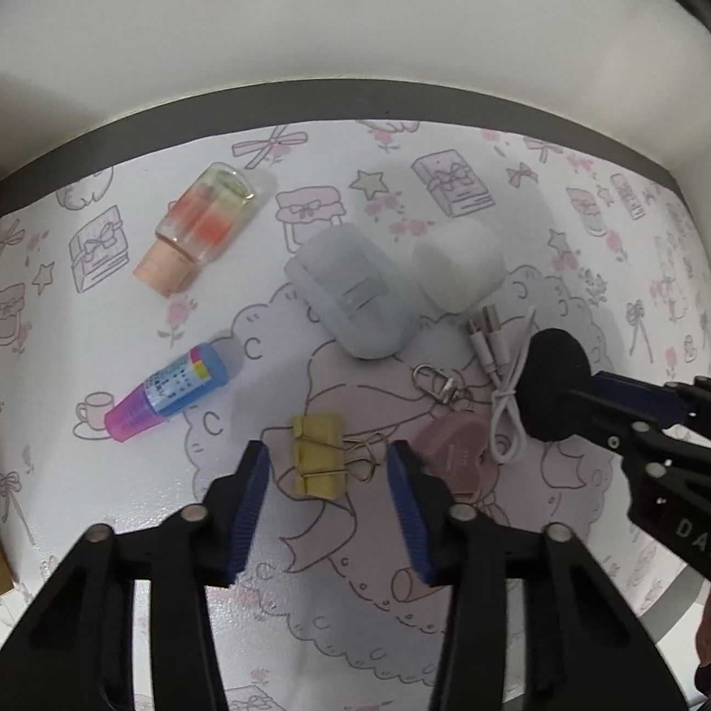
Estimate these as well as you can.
Scanned at equal distance, which of the pale blue mouse-shaped case at (353, 290) or the peach cap at (166, 267) would fill fewer pixels of a time-of-flight sensor's image?
the peach cap
If I poke the right side of the yellow binder clip, as seen in the image, does it move closer to the peach cap at (166, 267)?
yes
Horizontally in the camera view, the space between the peach cap at (166, 267) and the yellow binder clip lies on which side of the yellow binder clip, right or left?
left
If someone assumed the peach cap at (166, 267) was exactly as large as the pale blue mouse-shaped case at (353, 290), would they underestimate or overestimate the size of the peach cap at (166, 267)?
overestimate
If this image were a map with north pointing down, which of the yellow binder clip or the peach cap at (166, 267) would lie further north?
the yellow binder clip
